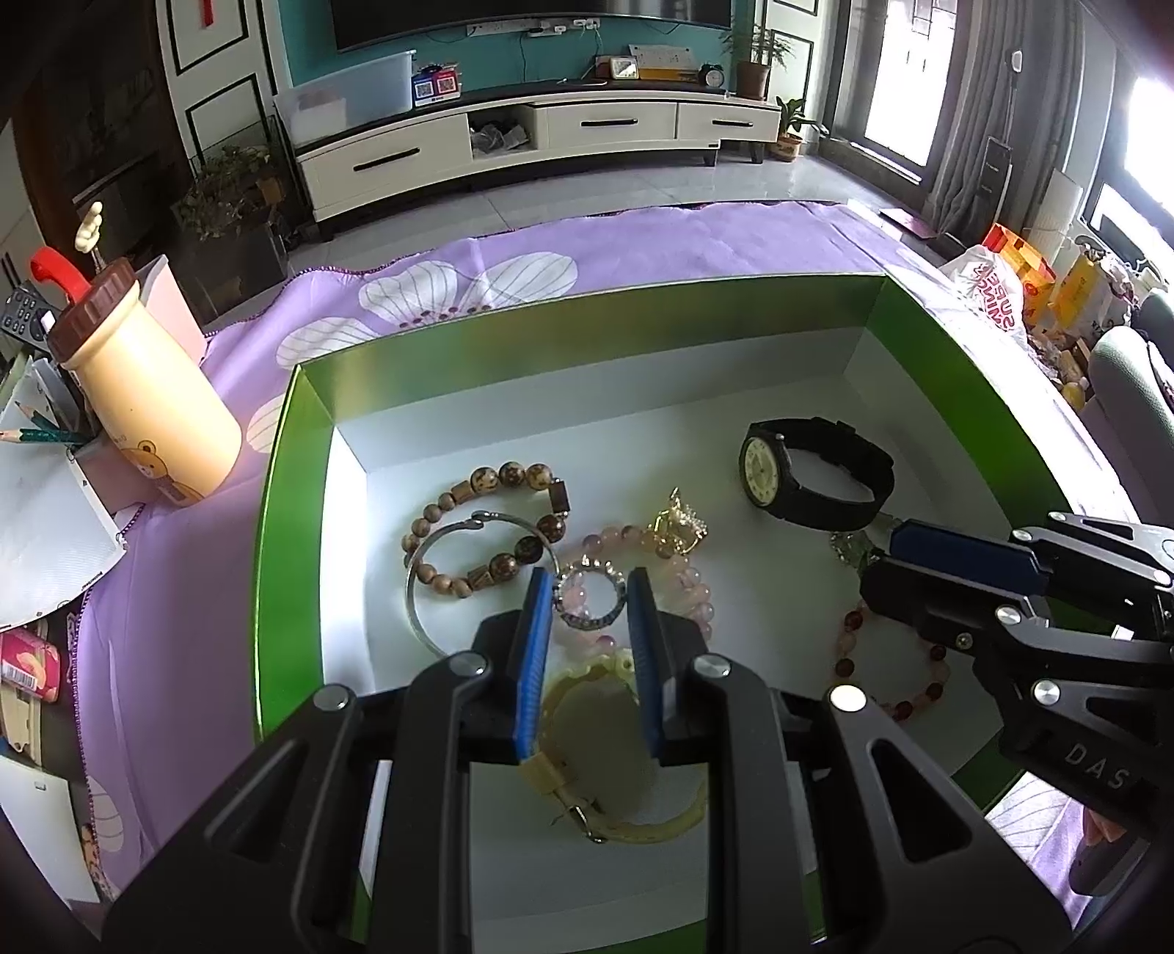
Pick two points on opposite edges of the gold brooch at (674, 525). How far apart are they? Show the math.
Real span ≈ 1.8 cm
Edges: (656, 540), (694, 511)
Span in pixels = √((694 − 656)² + (540 − 511)²) = 48 px
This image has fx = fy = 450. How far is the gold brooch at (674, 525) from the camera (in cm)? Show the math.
Depth = focal length × real span / span in pixels = 450 × 1.8 / 48 = 16.9 cm
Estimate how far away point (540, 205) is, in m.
1.360
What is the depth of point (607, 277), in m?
0.294
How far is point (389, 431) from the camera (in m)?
0.180
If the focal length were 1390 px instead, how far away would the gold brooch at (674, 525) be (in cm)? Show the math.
Depth = focal length × real span / span in pixels = 1390 × 1.8 / 48 = 52.1 cm
